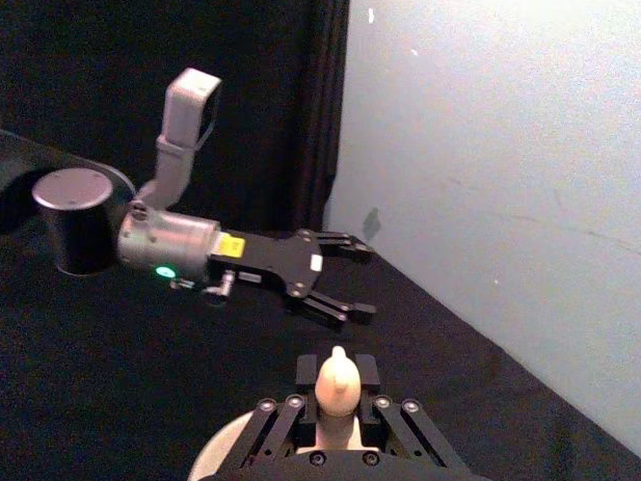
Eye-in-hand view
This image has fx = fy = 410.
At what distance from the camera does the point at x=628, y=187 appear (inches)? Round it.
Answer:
Roughly 15 inches from the viewpoint.
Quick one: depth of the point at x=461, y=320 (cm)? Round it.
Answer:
That's 58 centimetres.
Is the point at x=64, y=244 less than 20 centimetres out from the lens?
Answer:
Nope
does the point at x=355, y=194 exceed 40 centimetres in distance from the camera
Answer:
Yep
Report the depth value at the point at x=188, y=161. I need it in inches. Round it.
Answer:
Its depth is about 12 inches.
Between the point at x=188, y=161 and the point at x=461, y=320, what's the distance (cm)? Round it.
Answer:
Around 44 centimetres, point to point.
